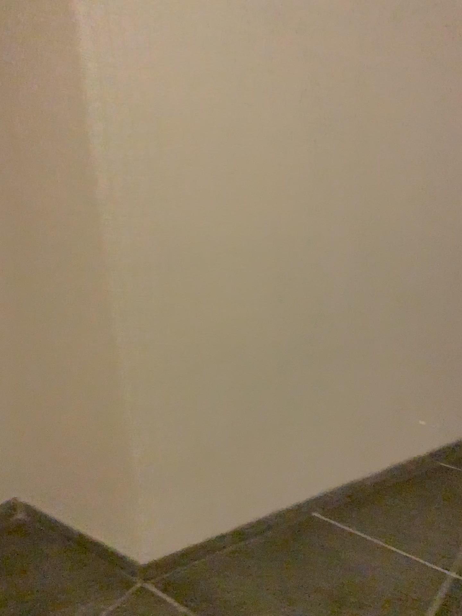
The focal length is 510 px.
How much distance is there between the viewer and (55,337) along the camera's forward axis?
1557 millimetres

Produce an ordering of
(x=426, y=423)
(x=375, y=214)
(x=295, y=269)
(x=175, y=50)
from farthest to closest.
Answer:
(x=426, y=423), (x=375, y=214), (x=295, y=269), (x=175, y=50)

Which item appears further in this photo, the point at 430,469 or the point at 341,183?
the point at 430,469

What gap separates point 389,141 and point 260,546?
1400 mm

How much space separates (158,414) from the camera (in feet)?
4.96

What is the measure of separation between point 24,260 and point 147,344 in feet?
1.56

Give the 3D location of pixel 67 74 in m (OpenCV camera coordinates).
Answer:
(-0.41, -0.57, 1.29)

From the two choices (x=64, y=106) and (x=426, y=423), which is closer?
(x=64, y=106)

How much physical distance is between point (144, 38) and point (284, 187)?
55 centimetres

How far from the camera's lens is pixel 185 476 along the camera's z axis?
5.24 feet

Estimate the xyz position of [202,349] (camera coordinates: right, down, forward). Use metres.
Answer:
(-0.08, 0.14, 1.52)

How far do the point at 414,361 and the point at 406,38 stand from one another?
3.62 feet

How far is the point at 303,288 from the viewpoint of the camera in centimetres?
165

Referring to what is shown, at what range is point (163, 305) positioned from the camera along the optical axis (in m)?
1.44

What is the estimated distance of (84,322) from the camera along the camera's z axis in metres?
1.46

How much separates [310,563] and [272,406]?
1.63ft

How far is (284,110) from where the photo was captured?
1478mm

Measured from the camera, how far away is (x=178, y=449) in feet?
5.13

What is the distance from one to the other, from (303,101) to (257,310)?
634mm

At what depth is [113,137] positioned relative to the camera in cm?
129

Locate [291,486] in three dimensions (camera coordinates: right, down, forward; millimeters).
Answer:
(218, 658, 1822)

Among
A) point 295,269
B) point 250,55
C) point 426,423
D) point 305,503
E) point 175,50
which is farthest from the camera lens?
point 426,423
